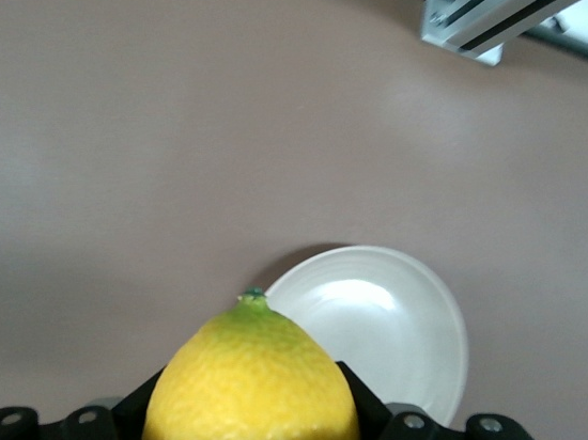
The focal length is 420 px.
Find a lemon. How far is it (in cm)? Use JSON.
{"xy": [251, 404], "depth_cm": 9.9}
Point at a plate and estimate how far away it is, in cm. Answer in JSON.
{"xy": [376, 309], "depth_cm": 34.7}
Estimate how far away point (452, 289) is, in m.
0.37
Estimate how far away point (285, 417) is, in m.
0.10
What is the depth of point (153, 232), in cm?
31.4
